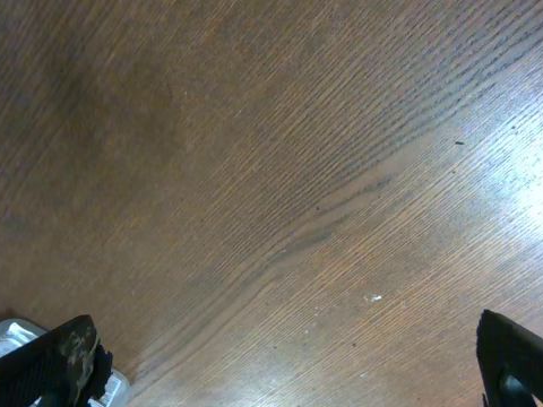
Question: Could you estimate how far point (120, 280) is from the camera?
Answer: Roughly 26.5 centimetres

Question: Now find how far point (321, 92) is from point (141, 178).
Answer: Roughly 12.4 centimetres

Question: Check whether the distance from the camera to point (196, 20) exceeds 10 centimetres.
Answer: Yes

